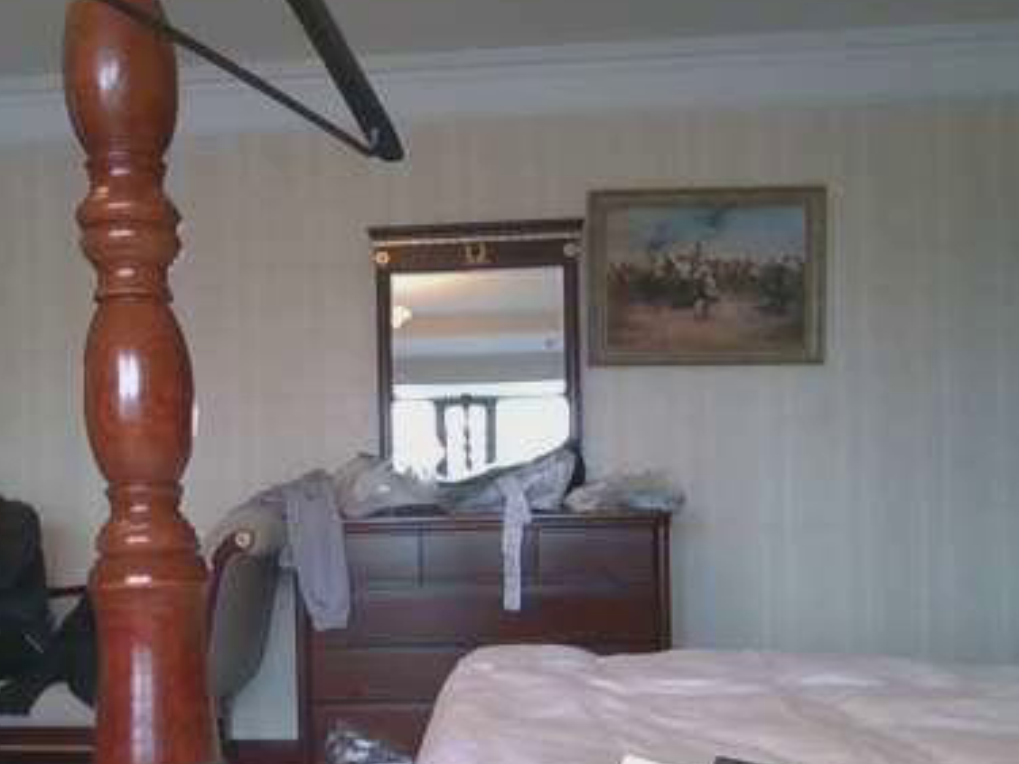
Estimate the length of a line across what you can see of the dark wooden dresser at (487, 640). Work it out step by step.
Physical span ≈ 113.6 cm
Edge pixels: (299, 645), (668, 636)
Span in pixels = √((668 − 299)² + (645 − 636)²) = 369 px
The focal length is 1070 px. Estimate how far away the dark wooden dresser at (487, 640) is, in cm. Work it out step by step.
Distance = focal length × physical span ÷ span in pixels = 1070 × 113.6 ÷ 369 = 329.4 cm
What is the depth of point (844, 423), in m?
3.669
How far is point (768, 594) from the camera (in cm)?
369.5
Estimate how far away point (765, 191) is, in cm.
368.0
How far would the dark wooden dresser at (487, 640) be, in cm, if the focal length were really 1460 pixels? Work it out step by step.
Distance = focal length × physical span ÷ span in pixels = 1460 × 113.6 ÷ 369 = 449.5 cm
